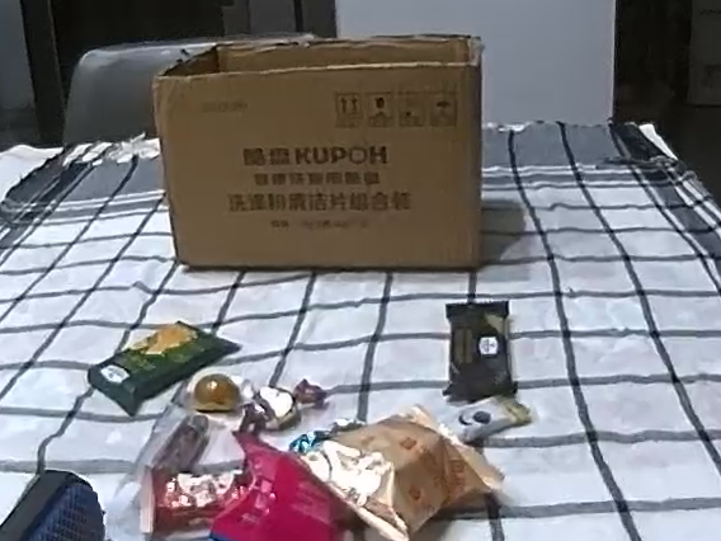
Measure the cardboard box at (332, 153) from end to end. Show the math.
Physical span: about 23.2 cm
Opposite edges: (160, 153), (481, 153)
Span in the image = 481 - 160 = 321 px
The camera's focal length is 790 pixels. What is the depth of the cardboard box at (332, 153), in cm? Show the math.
Depth = focal length * physical span / span in the image = 790 * 23.2 / 321 = 57.1 cm
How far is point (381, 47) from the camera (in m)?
0.650
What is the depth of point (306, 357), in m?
0.477
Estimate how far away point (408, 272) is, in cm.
57.8
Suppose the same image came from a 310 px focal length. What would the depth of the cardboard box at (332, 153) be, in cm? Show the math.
Depth = focal length * physical span / span in the image = 310 * 23.2 / 321 = 22.4 cm
